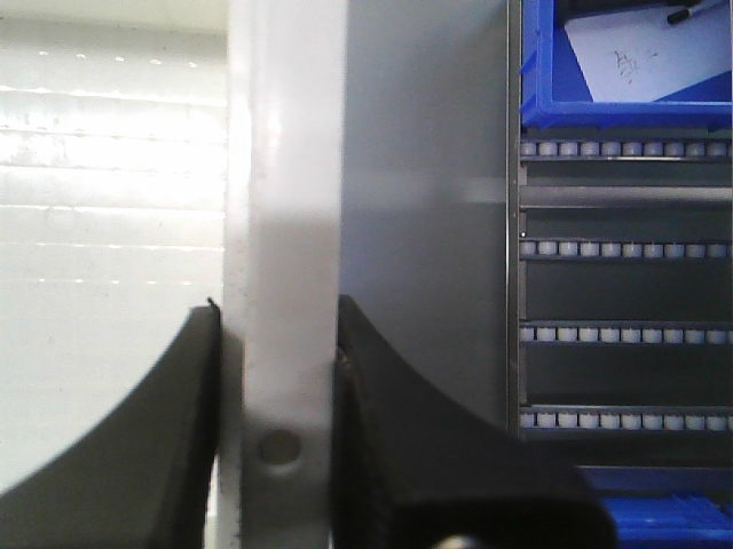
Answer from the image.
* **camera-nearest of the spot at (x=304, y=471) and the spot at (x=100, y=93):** the spot at (x=304, y=471)
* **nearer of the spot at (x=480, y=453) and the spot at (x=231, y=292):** the spot at (x=480, y=453)
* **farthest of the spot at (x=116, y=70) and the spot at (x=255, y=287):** the spot at (x=116, y=70)
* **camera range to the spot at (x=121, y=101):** 0.289 m
